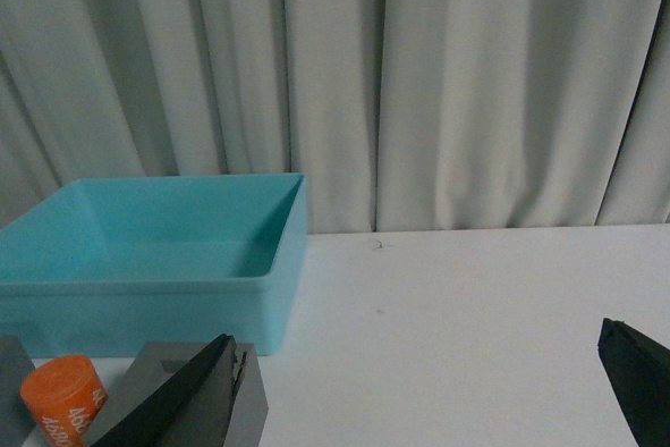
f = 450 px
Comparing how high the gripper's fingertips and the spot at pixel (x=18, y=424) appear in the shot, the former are higher.
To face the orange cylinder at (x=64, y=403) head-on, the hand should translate 222 mm left and 192 mm down.
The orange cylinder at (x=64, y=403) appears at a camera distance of 318 mm.
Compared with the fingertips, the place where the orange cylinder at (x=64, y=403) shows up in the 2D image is lower.
